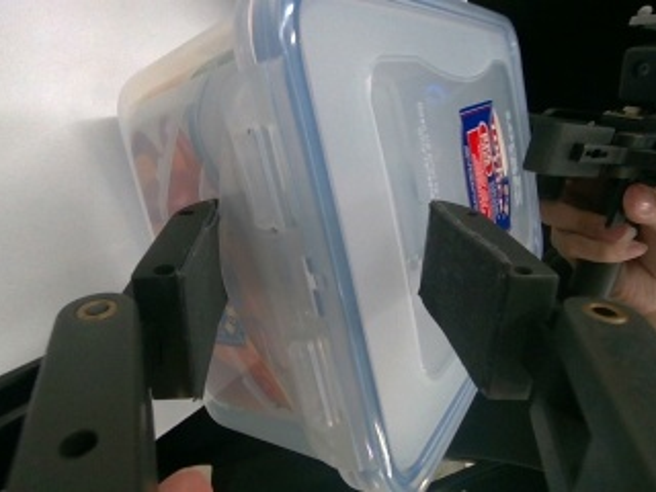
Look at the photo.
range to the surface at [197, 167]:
106 millimeters
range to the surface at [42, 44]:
120 millimeters
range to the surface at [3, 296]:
101 millimeters
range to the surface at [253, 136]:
91 millimeters
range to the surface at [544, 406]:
74 millimeters
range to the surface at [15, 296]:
103 millimeters
